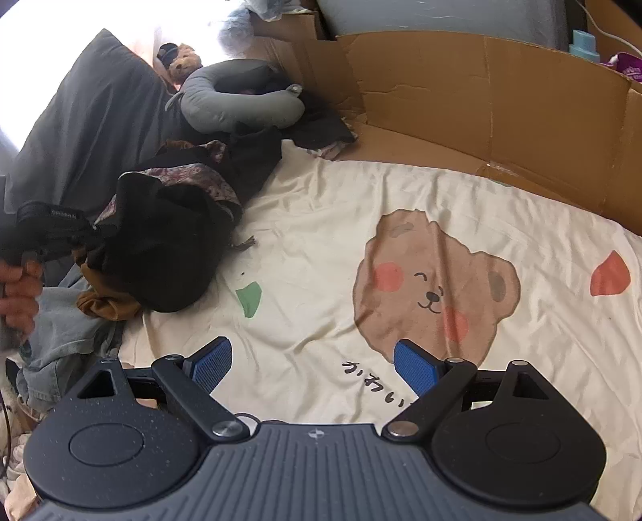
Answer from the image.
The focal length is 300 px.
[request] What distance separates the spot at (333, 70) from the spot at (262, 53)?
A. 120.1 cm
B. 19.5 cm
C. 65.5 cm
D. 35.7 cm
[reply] B
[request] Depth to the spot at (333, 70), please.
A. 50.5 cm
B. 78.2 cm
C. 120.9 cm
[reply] A
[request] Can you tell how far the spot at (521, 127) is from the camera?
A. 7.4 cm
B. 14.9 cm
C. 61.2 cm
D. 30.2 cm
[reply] D
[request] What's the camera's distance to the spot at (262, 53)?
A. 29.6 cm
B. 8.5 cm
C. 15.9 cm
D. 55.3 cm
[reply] D
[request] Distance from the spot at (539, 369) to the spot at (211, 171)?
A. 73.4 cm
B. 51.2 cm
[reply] B
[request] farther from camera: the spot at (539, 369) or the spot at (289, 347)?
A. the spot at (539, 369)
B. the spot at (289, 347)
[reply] B
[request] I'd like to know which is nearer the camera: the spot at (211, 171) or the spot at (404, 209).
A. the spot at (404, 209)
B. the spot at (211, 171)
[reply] A
